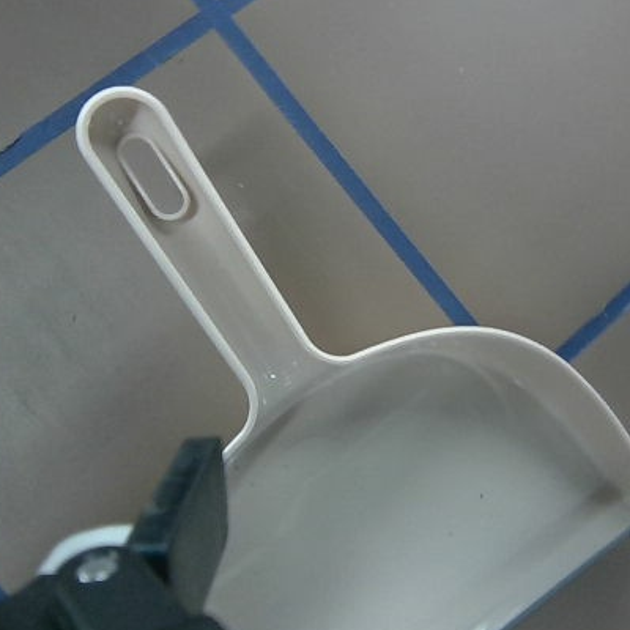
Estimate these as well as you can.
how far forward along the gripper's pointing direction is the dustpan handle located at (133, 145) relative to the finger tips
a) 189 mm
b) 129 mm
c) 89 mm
a)
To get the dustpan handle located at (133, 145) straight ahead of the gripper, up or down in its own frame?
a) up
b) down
a)
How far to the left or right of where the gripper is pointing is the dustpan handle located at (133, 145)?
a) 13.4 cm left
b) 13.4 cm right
a)
